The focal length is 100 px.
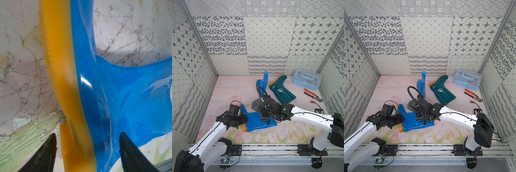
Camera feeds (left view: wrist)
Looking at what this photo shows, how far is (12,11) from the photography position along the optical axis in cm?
9.9

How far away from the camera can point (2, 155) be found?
122 mm

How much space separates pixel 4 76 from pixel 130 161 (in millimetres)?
143

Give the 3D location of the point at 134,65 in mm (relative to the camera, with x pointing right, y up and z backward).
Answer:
(88, 36, -175)

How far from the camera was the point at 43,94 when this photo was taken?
12.6 cm

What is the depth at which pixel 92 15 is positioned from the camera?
5.07 inches

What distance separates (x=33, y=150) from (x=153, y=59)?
253 millimetres

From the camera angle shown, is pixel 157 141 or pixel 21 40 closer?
pixel 21 40

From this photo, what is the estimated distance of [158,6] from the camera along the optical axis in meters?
0.171

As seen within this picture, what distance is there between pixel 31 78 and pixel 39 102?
0.030 meters

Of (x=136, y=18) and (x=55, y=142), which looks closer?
(x=55, y=142)

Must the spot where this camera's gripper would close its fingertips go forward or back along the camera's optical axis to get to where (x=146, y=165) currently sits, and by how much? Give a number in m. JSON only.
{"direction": "back", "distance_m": 0.036}

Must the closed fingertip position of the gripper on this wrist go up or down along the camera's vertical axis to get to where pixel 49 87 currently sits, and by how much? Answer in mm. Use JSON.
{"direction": "up", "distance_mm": 46}

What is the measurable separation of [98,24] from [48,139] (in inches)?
5.65

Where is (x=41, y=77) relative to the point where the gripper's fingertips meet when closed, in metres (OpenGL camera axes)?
(-0.057, 0.059, -0.025)

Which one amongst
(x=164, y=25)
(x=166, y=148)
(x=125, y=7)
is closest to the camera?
(x=125, y=7)

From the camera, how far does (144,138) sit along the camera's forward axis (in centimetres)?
22.7

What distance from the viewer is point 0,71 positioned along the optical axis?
0.105 metres

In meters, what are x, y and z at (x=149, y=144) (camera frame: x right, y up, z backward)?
(0.164, -0.139, -0.246)

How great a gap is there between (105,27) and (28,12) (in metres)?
0.098

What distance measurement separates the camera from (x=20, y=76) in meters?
0.113

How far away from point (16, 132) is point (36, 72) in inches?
2.94

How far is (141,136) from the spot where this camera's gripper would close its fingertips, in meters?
0.185

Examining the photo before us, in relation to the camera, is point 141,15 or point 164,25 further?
point 164,25

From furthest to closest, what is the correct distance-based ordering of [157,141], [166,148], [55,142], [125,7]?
[166,148] > [157,141] > [125,7] > [55,142]

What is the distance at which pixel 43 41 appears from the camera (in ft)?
0.365

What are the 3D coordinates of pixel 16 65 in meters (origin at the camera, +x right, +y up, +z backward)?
(-0.078, 0.022, -0.110)
